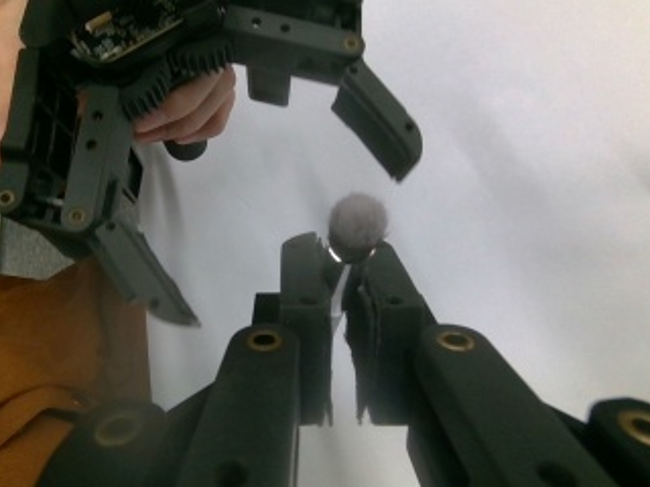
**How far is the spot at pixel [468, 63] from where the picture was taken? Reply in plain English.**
Somewhere near 0.313 m.

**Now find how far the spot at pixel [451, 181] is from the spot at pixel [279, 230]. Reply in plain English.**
roughly 0.111 m

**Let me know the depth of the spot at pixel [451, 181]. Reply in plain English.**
It's about 0.274 m away.

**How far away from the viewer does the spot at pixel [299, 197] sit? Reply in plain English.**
0.291 m or so.

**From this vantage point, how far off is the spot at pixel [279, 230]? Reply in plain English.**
The camera is 0.283 m from the spot at pixel [279, 230].

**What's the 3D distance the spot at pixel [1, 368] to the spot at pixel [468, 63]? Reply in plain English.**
Roughly 0.377 m.

